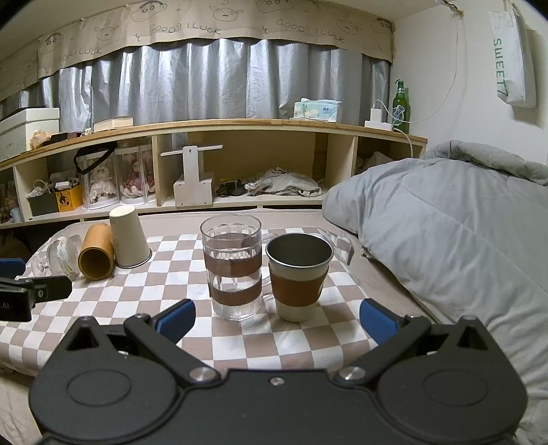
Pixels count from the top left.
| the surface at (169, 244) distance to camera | 0.51 meters |
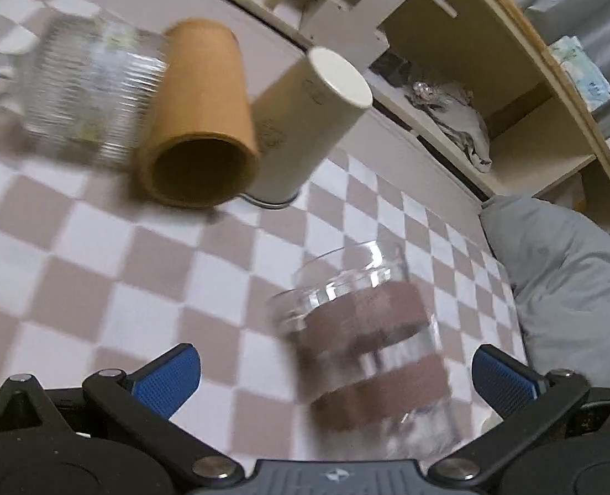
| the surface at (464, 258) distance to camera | 0.47 meters |
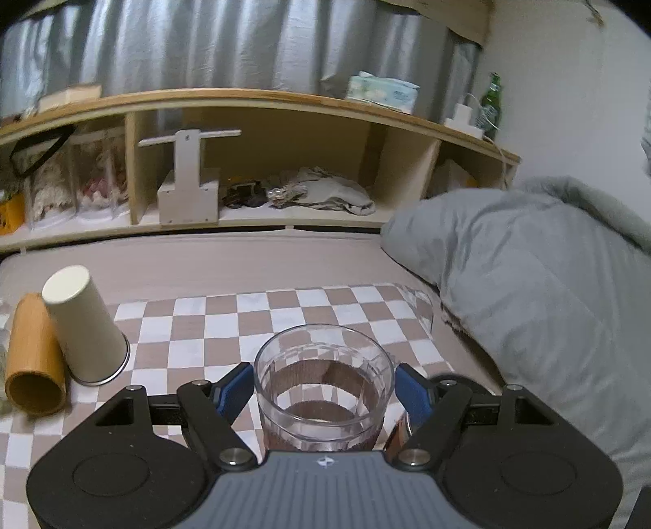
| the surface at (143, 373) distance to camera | 0.27 meters |
